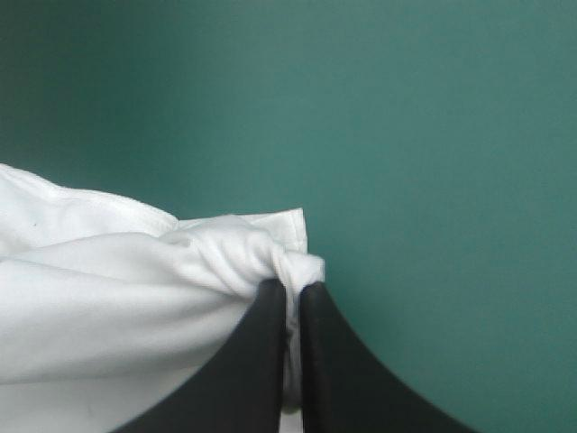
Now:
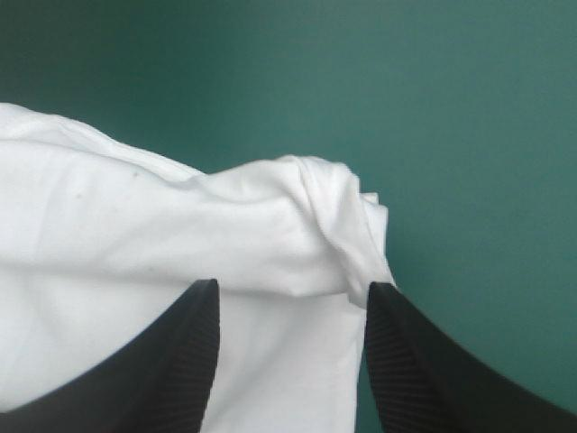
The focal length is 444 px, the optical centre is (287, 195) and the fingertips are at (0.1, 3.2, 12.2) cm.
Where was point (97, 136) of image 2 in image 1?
[40, 180]
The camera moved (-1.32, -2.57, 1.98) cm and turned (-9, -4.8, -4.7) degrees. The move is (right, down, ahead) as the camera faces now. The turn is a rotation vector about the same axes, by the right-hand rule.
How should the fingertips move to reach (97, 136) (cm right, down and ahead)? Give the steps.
Same point in image 1: (40, 180)
Lens distortion: small
Corrected for the turn = (40, 180) rotated by (9, 4.8, 4.7) degrees = (87, 93)
Parallax in y = 93 − 136 = -43 px
Pixels from centre = 93 − 195 = -102 px
Depth = (focal length × move down − pixels from centre × move ahead) / parallax = (444 × (-2.57) − (-102) × 1.98) / (-43) = (-1141.08 − (-201.96)) / (-43) = -939.12 / (-43) = 21.8 cm
Right of the camera = (x − centre x) × depth / focal length = (97 − 287) × 21.8 / 444 = -9.3 cm
Down from the camera = (y − centre y) × depth / focal length = (136 − 195) × 21.8 / 444 = -2.9 cm
From the fingertips = (right, down, depth) − fingertips = (-9.3, -2.9, 21.8) − (0.1, 3.2, 12.2) = (-9.4, -6.1, 9.6) cm
Between the fingers? no
